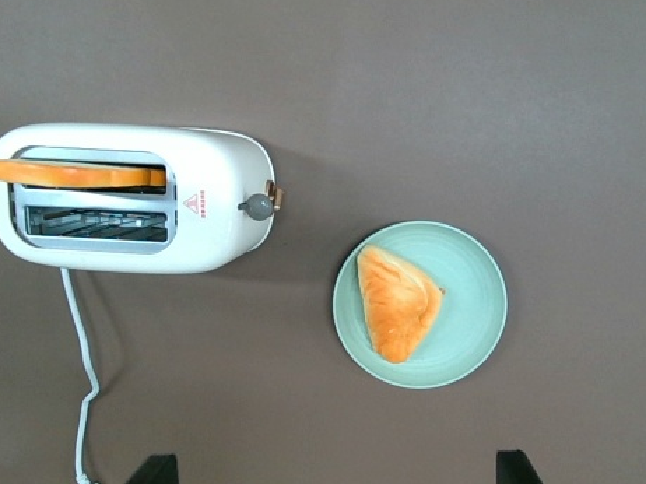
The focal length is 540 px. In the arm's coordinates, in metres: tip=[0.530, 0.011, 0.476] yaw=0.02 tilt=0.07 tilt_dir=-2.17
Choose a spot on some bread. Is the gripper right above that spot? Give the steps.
Bread: at (74, 174)
Spot straight below the gripper: (387, 232)
Gap right in the image ≈ -0.232 m
Gap up in the image ≈ 0.075 m
Image right, in the arm's axes = (cos(yaw), sin(yaw)) = (cos(0.02), sin(0.02)) = (1.000, 0.020)
Image up, in the arm's axes = (-sin(yaw), cos(yaw)) = (-0.020, 1.000)
Move = gap right × image right + gap up × image up = -0.232 × (1.000, 0.020) + 0.075 × (-0.020, 1.000) = (-0.234, 0.070) m
New position = tip + move = (0.530, 0.011) + (-0.234, 0.070) = (0.296, 0.081) m
Length of the move = √((-0.234)² + 0.070²) = 0.244 m
Lined up (within 0.02 m)? 0.244 ≥ 0.02, so no
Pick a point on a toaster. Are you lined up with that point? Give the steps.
Toaster: at (224, 225)
Spot straight below the gripper: (387, 232)
Gap right in the image ≈ -0.138 m
Gap up in the image ≈ 0.027 m
Image right, in the arm's axes = (cos(yaw), sin(yaw)) = (cos(0.02), sin(0.02)) = (1.000, 0.020)
Image up, in the arm's axes = (-sin(yaw), cos(yaw)) = (-0.020, 1.000)
Move = gap right × image right + gap up × image up = -0.138 × (1.000, 0.020) + 0.027 × (-0.020, 1.000) = (-0.139, 0.024) m
New position = tip + move = (0.530, 0.011) + (-0.139, 0.024) = (0.391, 0.035) m
Length of the move = √((-0.139)² + 0.024²) = 0.141 m
Lined up (within 0.02 m)? 0.141 ≥ 0.02, so no
